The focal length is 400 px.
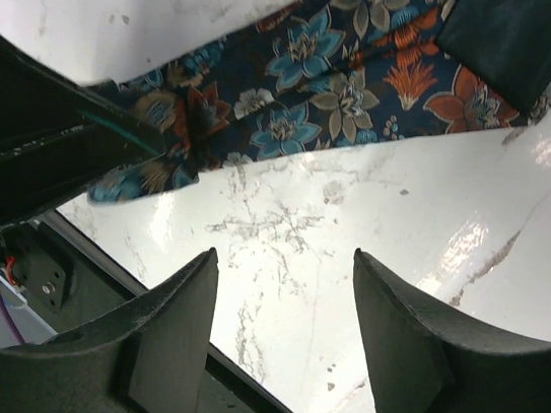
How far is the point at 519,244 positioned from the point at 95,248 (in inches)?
12.39

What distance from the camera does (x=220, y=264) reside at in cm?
27.4

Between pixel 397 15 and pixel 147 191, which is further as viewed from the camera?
pixel 147 191

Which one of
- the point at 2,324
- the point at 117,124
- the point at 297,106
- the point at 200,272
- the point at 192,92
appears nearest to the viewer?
the point at 200,272

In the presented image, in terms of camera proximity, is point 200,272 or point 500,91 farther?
point 500,91

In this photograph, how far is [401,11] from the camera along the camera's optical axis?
0.156 m

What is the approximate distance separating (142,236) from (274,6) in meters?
0.192

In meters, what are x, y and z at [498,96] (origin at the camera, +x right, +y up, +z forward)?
(0.086, 0.042, 0.149)

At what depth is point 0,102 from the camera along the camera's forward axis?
139mm

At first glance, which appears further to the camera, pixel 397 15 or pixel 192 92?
pixel 192 92

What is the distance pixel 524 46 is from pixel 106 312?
1.188ft

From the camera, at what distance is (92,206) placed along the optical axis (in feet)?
1.052

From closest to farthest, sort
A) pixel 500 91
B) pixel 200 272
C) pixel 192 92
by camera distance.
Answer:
pixel 200 272
pixel 500 91
pixel 192 92

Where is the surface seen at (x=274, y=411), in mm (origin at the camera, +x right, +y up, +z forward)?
(-1, -158, 305)

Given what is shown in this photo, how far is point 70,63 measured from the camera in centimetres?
27.6

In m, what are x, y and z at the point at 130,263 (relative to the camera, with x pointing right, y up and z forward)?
(-0.117, -0.046, 0.323)

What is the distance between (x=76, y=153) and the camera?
0.162m

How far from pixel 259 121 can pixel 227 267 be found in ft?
0.355

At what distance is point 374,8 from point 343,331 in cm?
17.8

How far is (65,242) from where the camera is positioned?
362mm

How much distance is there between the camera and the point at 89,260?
0.356 meters

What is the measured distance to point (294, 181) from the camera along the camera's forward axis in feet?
0.730
